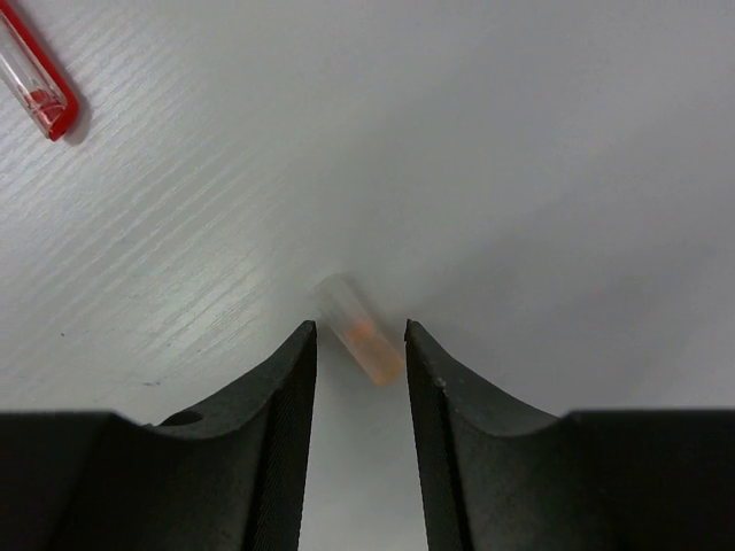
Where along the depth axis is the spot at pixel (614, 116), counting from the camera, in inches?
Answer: 5.9
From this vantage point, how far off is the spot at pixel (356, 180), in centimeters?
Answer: 14.5
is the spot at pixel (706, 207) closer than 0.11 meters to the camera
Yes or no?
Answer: No
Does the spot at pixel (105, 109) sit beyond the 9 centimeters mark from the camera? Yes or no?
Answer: Yes
